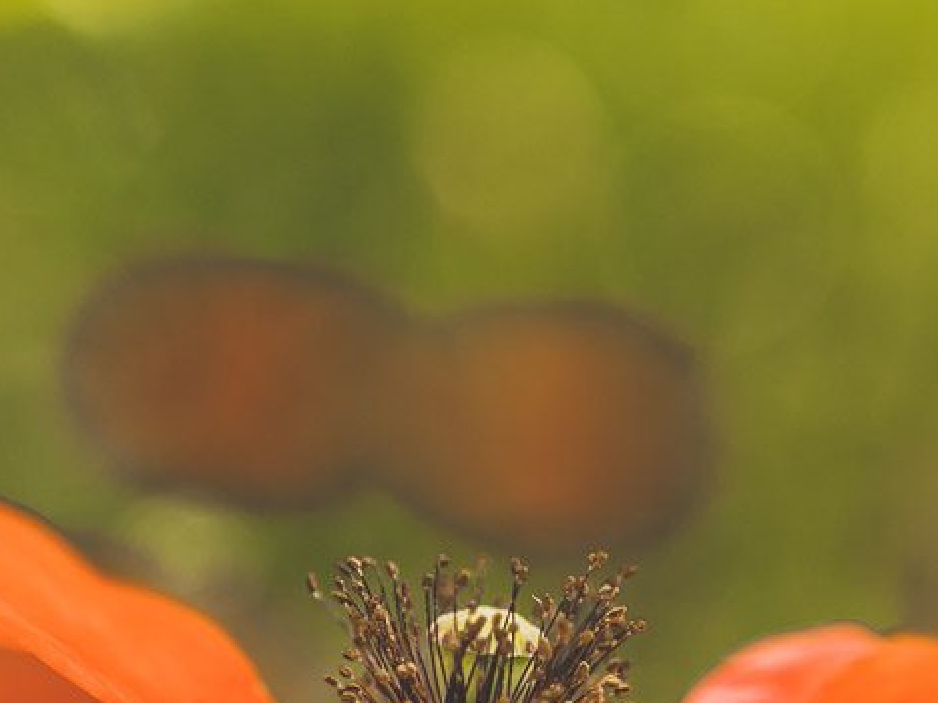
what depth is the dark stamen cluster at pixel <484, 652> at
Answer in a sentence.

The dark stamen cluster at pixel <484, 652> is at a depth of 20.2 cm.

